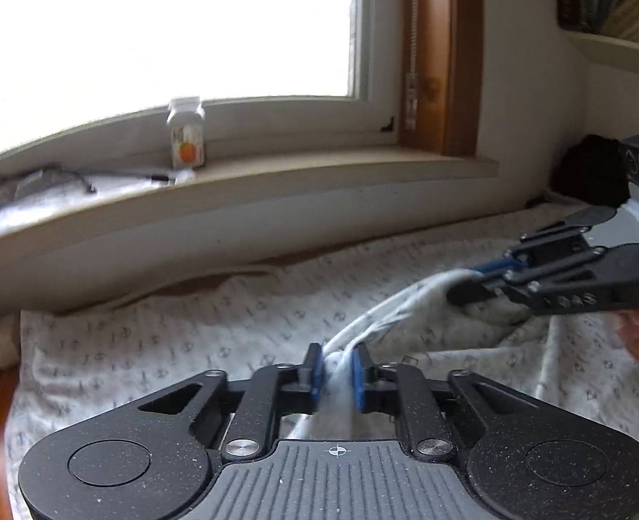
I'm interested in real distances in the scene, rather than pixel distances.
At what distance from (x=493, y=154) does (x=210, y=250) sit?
0.500 metres

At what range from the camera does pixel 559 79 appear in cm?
52.2

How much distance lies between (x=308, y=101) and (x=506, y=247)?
1.183ft

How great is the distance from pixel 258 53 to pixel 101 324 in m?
0.411

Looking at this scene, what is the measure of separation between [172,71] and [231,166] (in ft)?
0.610

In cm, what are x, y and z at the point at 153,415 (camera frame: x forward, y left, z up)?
(6.4, 4.0, -3.6)

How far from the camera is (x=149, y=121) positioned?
34.7cm

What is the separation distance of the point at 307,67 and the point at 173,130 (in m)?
0.243

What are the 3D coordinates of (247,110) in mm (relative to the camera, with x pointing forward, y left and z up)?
(406, 101, 205)

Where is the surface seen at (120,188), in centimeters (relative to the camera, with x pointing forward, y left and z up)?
(27.3, 19.7, 7.0)

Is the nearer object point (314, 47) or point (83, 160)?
point (83, 160)

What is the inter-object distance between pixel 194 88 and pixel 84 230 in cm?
25.7

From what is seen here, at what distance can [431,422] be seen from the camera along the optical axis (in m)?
0.064

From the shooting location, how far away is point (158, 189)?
0.890ft

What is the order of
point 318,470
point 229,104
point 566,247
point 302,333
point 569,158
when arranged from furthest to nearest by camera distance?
1. point 569,158
2. point 229,104
3. point 302,333
4. point 566,247
5. point 318,470

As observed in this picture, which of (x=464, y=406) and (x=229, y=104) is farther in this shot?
(x=229, y=104)

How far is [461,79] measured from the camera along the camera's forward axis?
0.404 metres

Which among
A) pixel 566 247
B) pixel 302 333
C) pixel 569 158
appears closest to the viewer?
pixel 566 247

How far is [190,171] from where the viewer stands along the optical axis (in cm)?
31.0

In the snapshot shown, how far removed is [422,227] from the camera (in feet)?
1.643

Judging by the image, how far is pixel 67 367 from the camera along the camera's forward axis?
7.99 inches

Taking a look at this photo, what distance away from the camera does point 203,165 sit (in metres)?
0.365
